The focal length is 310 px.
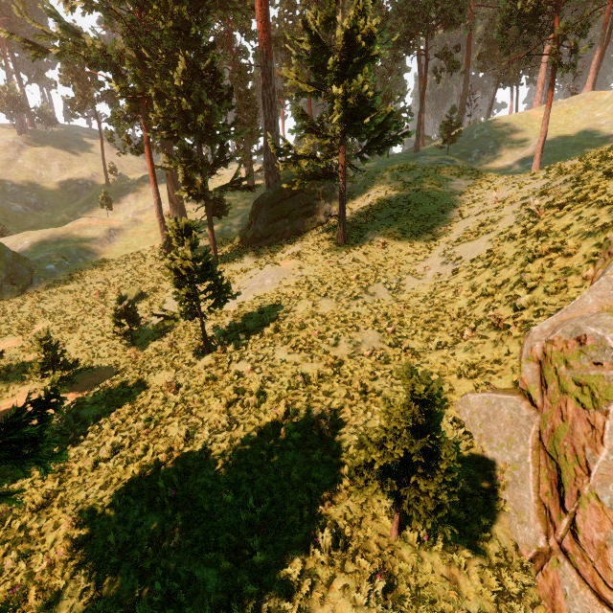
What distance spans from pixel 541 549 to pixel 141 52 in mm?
37402

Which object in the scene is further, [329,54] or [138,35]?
[138,35]

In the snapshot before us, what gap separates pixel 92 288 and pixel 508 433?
31839 millimetres

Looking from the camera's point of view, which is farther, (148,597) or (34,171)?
(34,171)

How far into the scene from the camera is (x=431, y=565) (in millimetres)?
5539

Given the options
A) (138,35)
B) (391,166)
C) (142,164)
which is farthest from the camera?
(142,164)

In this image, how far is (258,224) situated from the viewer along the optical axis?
29734 millimetres

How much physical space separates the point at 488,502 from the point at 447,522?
1141mm

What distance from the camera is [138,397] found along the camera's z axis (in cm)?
1291

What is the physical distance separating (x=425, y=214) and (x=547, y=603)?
23446 millimetres

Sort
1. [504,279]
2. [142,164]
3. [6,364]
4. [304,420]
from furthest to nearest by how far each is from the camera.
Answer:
1. [142,164]
2. [6,364]
3. [504,279]
4. [304,420]

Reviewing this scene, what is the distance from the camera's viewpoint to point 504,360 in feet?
29.3

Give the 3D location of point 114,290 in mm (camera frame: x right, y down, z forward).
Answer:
(-16604, -1366, 26500)

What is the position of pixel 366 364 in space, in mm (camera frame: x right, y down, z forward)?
(2164, 2094, 11078)

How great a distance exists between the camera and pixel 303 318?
1484 centimetres

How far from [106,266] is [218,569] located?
105 ft

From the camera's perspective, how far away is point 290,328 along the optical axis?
1395 cm

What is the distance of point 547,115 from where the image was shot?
94.3 ft

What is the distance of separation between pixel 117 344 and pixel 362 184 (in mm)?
27941

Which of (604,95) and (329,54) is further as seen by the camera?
(604,95)

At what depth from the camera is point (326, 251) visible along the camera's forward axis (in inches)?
856

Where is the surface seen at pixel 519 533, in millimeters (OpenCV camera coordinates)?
(4177, 4440, 6008)

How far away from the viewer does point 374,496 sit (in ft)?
21.6
